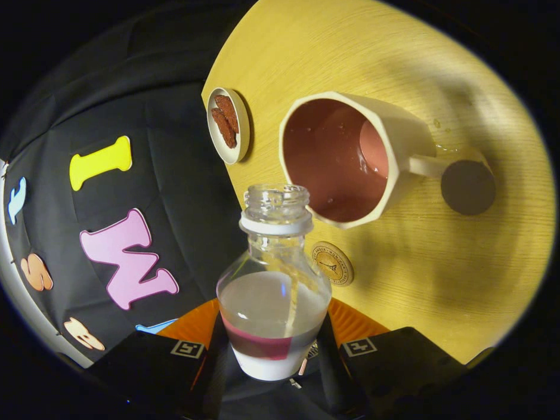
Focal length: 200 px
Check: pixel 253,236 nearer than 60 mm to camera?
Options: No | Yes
No
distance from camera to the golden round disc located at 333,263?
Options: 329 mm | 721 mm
329 mm
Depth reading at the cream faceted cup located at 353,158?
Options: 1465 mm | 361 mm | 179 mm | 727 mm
179 mm
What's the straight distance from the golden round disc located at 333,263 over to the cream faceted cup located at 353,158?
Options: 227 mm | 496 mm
227 mm
